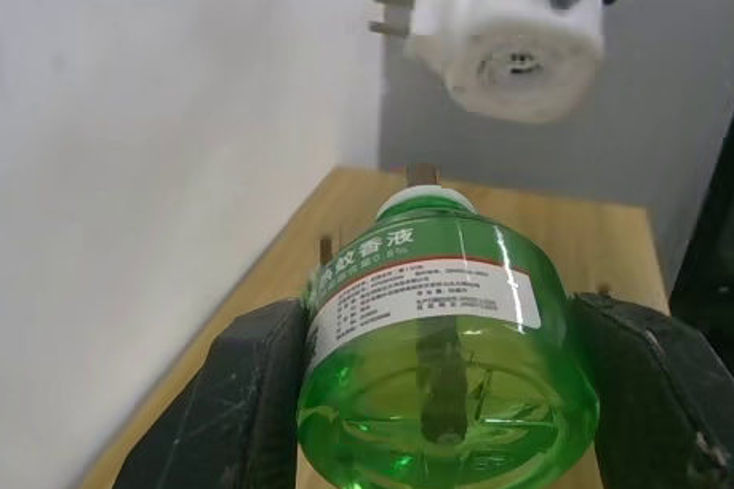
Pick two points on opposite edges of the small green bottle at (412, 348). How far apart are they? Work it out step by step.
True size ≈ 3.6 cm
Opposite edges: (307, 348), (571, 348)
Size in pixels = 571 − 307 = 264 px
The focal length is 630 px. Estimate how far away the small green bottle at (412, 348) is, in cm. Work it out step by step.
Distance from the camera = focal length × true size / size in pixels = 630 × 3.6 / 264 = 8.6 cm
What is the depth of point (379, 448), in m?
0.09
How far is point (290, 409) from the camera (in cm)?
8.1
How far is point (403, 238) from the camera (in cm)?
9.4
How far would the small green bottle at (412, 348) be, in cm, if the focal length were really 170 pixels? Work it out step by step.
Distance from the camera = focal length × true size / size in pixels = 170 × 3.6 / 264 = 2.3 cm
